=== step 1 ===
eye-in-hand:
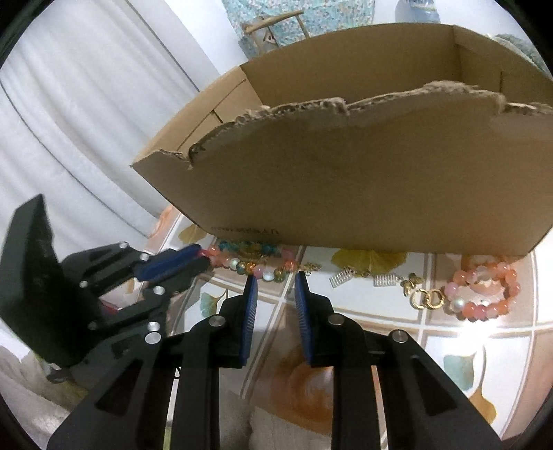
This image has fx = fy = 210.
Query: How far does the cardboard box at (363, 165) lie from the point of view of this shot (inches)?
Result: about 2.9 inches
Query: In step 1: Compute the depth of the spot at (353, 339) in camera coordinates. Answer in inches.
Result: about 2.6 inches
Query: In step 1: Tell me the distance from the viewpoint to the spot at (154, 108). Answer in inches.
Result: about 42.3 inches
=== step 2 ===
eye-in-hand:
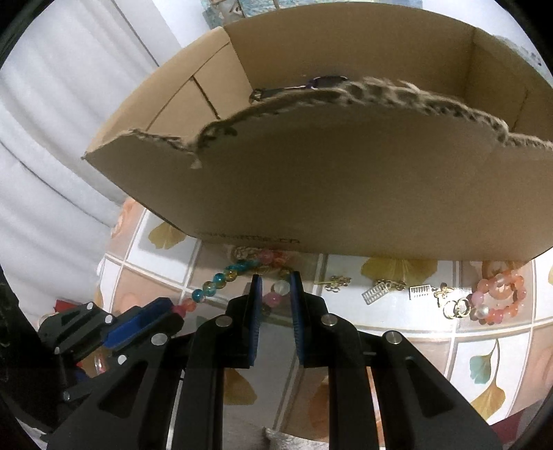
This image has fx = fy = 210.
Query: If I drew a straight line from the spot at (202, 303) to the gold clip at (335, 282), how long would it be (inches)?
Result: about 3.6 inches
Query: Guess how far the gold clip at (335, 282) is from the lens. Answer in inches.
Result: about 4.7 inches
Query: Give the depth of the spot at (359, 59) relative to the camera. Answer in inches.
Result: about 6.9 inches
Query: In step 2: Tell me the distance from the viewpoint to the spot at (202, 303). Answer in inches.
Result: about 5.4 inches
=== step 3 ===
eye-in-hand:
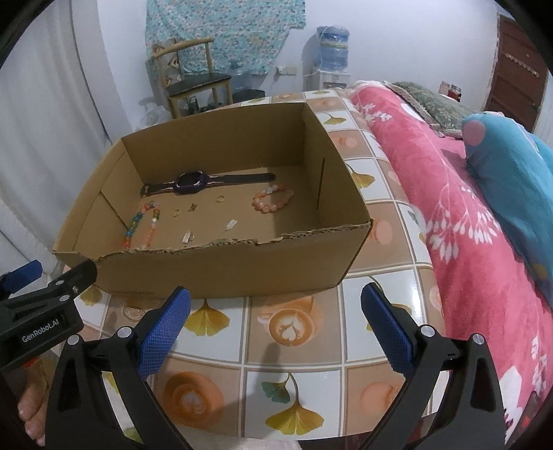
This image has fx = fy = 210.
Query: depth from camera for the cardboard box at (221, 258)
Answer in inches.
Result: about 5.5 inches
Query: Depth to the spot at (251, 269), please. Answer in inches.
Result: about 6.3 inches
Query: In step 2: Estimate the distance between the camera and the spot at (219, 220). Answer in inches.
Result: about 4.1 inches
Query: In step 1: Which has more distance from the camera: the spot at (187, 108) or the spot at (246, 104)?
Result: the spot at (246, 104)
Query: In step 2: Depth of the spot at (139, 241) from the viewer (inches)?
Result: about 7.3 inches
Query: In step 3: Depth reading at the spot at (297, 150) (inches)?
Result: about 12.4 inches
